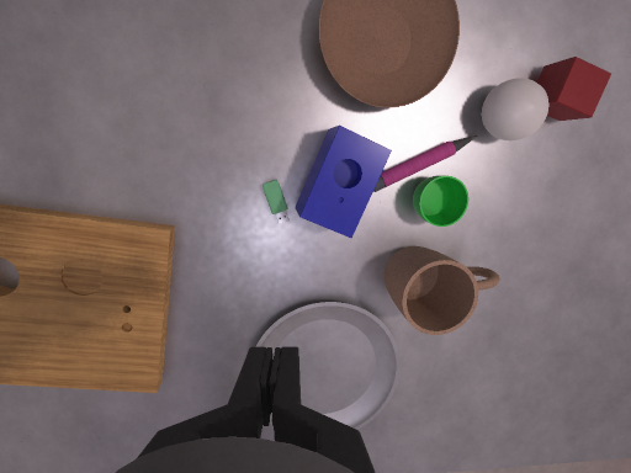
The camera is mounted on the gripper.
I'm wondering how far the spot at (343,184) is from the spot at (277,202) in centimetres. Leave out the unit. 7.4
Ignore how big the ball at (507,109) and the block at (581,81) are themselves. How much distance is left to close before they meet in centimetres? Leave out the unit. 0.5
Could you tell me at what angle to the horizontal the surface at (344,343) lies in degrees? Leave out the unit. 0
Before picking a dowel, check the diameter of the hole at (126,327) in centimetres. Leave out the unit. 1.1
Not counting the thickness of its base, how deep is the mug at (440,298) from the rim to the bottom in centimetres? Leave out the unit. 7.2
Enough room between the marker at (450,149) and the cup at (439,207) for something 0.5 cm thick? yes
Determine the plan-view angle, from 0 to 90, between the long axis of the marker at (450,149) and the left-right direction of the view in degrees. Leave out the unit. 24
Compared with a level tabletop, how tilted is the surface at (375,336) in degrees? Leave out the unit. 22
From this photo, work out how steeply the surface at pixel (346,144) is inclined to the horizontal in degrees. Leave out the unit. 0
